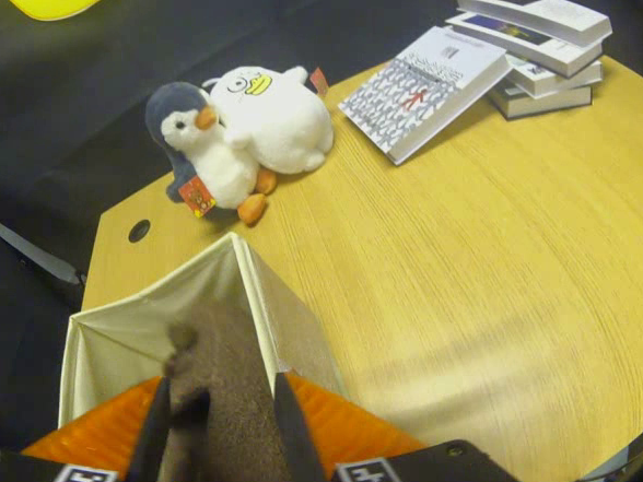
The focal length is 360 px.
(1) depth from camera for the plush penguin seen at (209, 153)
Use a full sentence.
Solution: The distance between the camera and the plush penguin seen at (209, 153) comes out to 42.7 centimeters.
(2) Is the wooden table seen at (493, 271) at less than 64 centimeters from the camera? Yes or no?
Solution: yes
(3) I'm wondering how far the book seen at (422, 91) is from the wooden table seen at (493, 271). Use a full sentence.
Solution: A string stretched from the wooden table seen at (493, 271) to the book seen at (422, 91) would measure 28.0 centimeters.
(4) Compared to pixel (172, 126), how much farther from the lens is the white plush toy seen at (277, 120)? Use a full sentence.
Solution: The extra depth of the white plush toy seen at (277, 120) over pixel (172, 126) is 5.8 centimeters.
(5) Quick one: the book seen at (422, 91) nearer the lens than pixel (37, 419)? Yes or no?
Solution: yes
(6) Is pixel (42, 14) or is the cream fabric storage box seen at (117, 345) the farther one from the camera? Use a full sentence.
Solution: Given pixel (42, 14) and the cream fabric storage box seen at (117, 345), the farther one from the lens is pixel (42, 14).
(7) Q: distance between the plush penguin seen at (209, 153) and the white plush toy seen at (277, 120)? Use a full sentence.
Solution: A string stretched from the plush penguin seen at (209, 153) to the white plush toy seen at (277, 120) would measure 10.0 centimeters.
